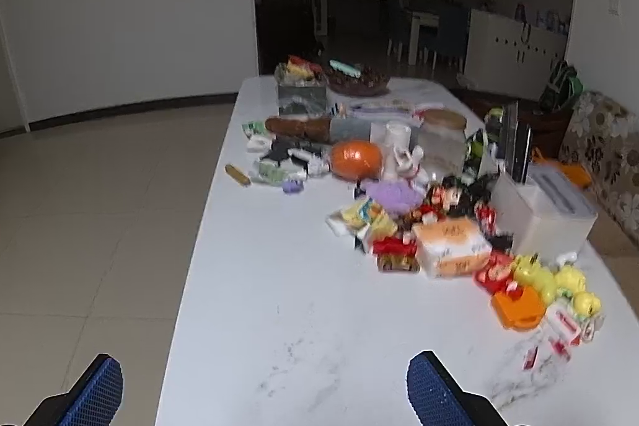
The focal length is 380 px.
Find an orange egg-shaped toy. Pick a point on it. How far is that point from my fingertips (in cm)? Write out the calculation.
Where the fingertips would meet: at (265, 356), depth ≈ 13.1 cm
Orange egg-shaped toy: at (355, 160), depth ≈ 71.8 cm
Ahead = object depth − fingertip depth = 71.8 − 13.1 = 58.7 cm
Right of the fingertips ≈ 17.6 cm
Down from the fingertips ≈ -22.3 cm
Total distance = √(ahead² + right² + down²) = √(58.7² + 17.6² + (-22.3)²) = 65.2 cm
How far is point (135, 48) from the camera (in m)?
2.85
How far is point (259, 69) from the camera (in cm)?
305.2
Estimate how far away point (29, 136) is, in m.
3.18
